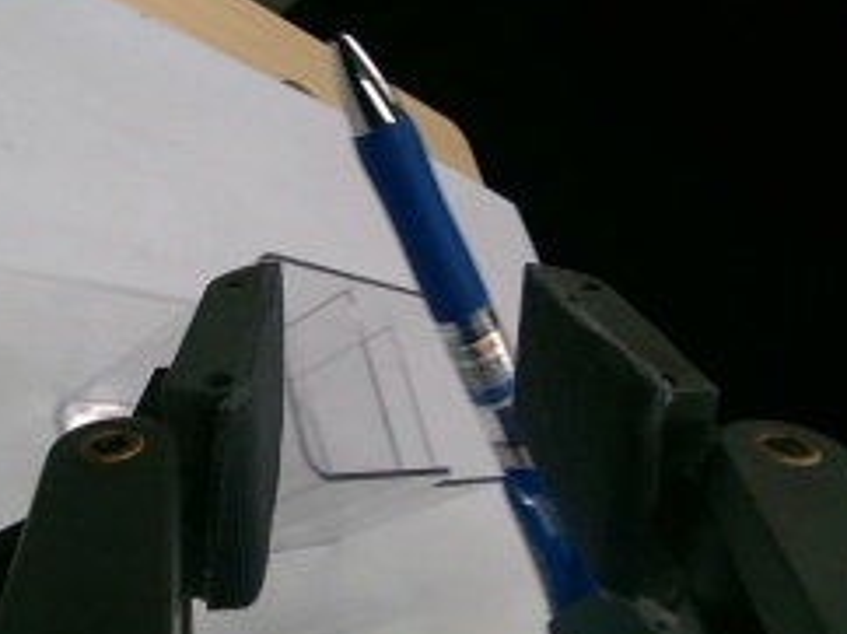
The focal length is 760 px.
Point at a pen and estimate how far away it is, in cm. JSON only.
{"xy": [390, 141], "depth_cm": 14.0}
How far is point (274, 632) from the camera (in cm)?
27.8
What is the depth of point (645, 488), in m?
0.08
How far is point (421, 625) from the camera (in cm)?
34.0
